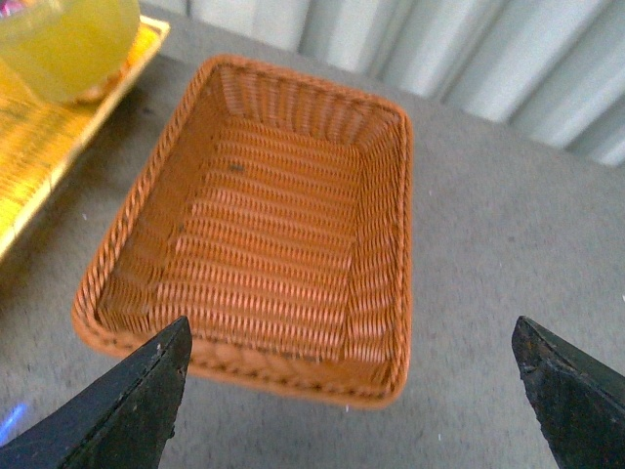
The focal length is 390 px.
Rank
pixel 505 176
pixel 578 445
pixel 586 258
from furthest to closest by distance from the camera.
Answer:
pixel 505 176 > pixel 586 258 > pixel 578 445

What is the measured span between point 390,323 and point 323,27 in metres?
0.474

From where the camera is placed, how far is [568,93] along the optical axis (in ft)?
1.935

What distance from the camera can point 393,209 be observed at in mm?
388

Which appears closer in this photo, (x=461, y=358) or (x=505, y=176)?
(x=461, y=358)

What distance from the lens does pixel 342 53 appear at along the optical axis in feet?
1.963

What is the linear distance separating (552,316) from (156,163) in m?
0.448

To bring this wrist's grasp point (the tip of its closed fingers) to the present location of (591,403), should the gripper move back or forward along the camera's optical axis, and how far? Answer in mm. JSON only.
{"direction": "back", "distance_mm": 25}

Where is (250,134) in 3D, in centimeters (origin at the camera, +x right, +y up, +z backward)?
(-7.3, 12.3, -45.5)

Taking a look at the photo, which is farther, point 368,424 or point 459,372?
point 459,372

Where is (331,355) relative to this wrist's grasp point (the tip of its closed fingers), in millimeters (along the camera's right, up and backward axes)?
(8, -79, -240)

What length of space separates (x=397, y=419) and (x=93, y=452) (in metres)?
0.315

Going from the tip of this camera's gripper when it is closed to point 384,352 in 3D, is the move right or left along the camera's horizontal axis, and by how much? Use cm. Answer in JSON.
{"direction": "right", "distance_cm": 4.9}

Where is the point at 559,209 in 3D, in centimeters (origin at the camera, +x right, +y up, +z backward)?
(35.3, 4.3, -55.3)

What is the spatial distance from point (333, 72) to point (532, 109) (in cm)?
34.0

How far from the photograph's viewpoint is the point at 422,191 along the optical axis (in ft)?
1.634

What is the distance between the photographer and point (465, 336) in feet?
1.292

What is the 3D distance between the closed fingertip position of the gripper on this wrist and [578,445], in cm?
5.5

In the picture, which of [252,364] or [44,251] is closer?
[252,364]

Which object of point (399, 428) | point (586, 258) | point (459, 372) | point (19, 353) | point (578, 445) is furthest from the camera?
point (586, 258)

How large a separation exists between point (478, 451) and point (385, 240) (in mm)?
201

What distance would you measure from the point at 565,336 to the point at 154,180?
1.491 ft

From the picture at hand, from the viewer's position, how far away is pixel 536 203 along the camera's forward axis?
1.793ft

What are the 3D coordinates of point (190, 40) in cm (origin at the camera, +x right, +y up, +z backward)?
(-17.4, 28.3, -54.9)

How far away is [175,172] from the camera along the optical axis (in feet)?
1.176

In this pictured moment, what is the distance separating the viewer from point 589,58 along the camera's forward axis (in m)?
0.554

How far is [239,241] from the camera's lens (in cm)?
37.5
